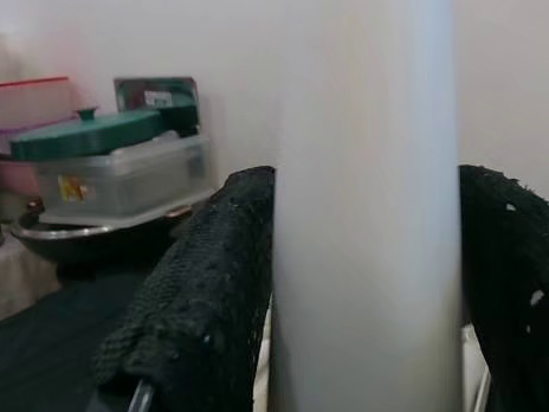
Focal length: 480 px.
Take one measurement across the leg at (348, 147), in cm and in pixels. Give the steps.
True span ≈ 3.0 cm
Edges: (279, 148), (456, 147)
Span in the image = √((456 − 279)² + (148 − 147)²) = 177 px
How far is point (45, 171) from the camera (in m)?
0.88
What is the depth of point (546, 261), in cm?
6.5
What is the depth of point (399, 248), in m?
0.07
